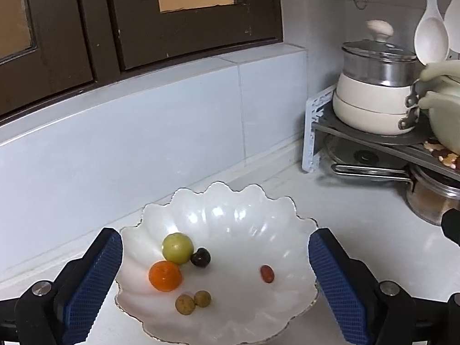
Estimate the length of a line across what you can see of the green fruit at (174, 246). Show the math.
Real size ≈ 4.8 cm
Edge pixels: (162, 242), (192, 254)
Size in the image = √((192 - 162)² + (254 - 242)²) = 32 px
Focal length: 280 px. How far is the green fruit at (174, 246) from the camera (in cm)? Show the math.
Distance = focal length × real size / size in the image = 280 × 4.8 / 32 = 42.0 cm
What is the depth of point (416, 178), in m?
0.398
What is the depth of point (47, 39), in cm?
32.6
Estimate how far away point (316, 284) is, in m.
0.295
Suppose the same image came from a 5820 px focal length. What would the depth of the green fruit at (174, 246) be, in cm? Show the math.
Distance = focal length × real size / size in the image = 5820 × 4.8 / 32 = 873.0 cm
